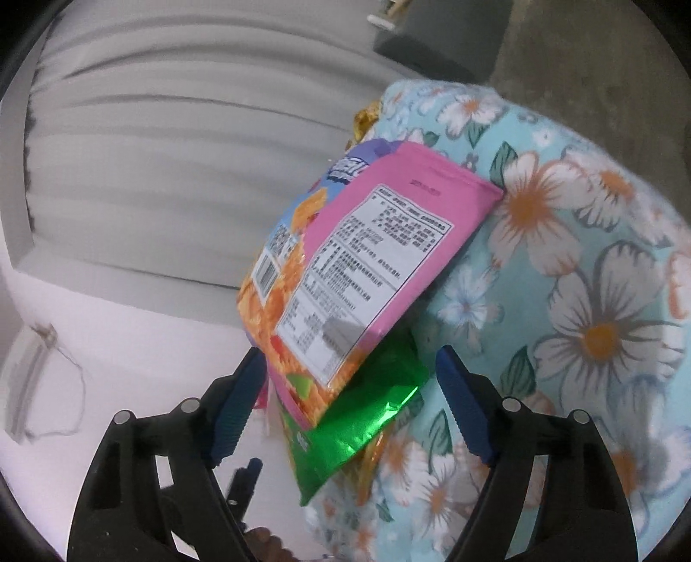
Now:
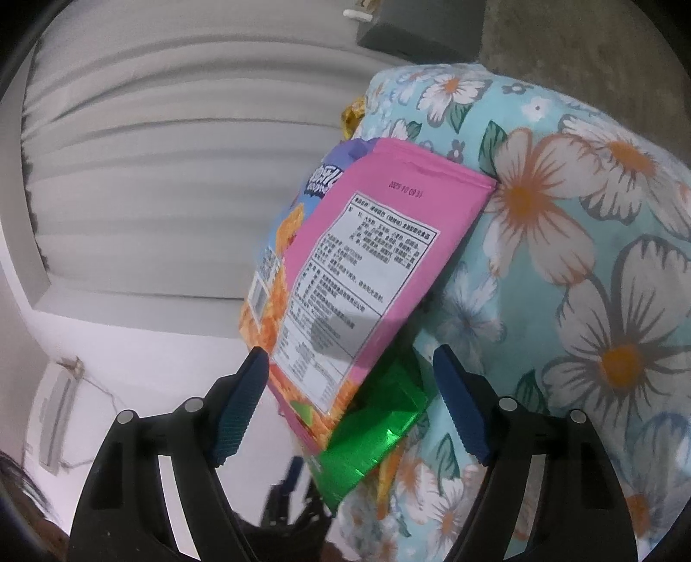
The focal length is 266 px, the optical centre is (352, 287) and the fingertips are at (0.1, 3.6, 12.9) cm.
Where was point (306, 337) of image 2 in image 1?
[319, 308]
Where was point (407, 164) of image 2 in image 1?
[426, 167]
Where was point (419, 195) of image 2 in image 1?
[437, 194]
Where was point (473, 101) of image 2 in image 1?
[490, 123]
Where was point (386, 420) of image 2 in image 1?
[385, 395]
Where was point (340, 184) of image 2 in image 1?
[365, 175]
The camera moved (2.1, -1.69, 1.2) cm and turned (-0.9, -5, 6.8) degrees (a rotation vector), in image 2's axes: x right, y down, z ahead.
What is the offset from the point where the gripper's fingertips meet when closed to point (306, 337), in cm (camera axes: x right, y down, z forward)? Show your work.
In image 1: (319, 308)
Lens distortion: small
Without the rotation = (319, 308) rotated by (0.9, 5, -6.8) degrees = (345, 306)
Shift in x = 345 - 306 = 39 px
Pixels from centre = 345 - 352 = -7 px
Depth = (focal length · move right - pixels from centre · move ahead) / shift = (266 · 2.1 - (-7) · 1.2) / 39 = (558.6 - (-8.4)) / 39 = 567 / 39 = 14.5 cm
Right of the camera = (x - centre x) · depth / focal length = (306 - 352) · 14.5 / 266 = -2.5 cm
Down from the camera = (y - centre y) · depth / focal length = (337 - 287) · 14.5 / 266 = 2.7 cm
From the fingertips = (right, down, depth) - fingertips = (-2.5, 2.7, 14.5) - (0.1, 3.6, 12.9) = (-2.6, -0.9, 1.6) cm
Between the fingers? no
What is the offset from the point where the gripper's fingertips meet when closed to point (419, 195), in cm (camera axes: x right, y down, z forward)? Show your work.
In image 1: (437, 194)
Lens distortion: too large to triangulate
Estimated depth ≈ 11.7 cm
Right of the camera ≈ 3.1 cm
Down from the camera ≈ -4.3 cm
From the fingertips = (right, down, depth) - fingertips = (3.1, -4.3, 11.7) - (0.1, 3.6, 12.9) = (3.0, -7.9, -1.2) cm
Between the fingers? no
